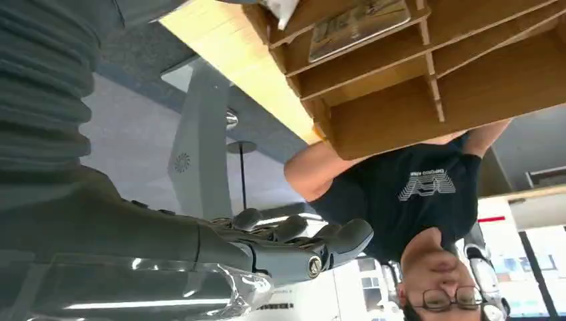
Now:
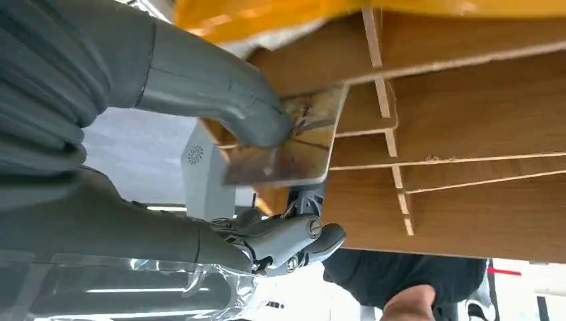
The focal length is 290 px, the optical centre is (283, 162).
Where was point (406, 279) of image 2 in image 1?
[415, 224]
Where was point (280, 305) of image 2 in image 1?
[289, 305]
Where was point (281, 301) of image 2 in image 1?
[289, 300]
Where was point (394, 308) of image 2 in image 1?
[408, 253]
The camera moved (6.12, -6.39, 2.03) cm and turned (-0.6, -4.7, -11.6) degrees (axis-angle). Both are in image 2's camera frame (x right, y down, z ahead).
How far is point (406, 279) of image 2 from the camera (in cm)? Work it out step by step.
Match in image 1: (415, 224)
Lens distortion: small
With the camera's turn undone = (415, 224) rotated by (0.6, 4.7, 11.6) degrees = (429, 252)
Disparity in y = 252 − 279 = -27 px
Pixels from centre = 252 − 162 = 90 px
Depth = (focal length × move down − pixels from centre × move ahead) / disparity = (290 × (-6.39) − 90 × 2.03) / (-27) = (-1853.1 − 182.7) / (-27) = -2035.8 / (-27) = 75.4 cm
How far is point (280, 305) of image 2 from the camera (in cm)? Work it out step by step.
Match in image 1: (289, 305)
Lens distortion: small
With the camera's turn undone = (289, 305) rotated by (0.6, 4.7, 11.6) degrees = (284, 302)
Disparity in x = 284 − 280 = 4 px, too small to triangulate
Depth ≈ 523.7 cm
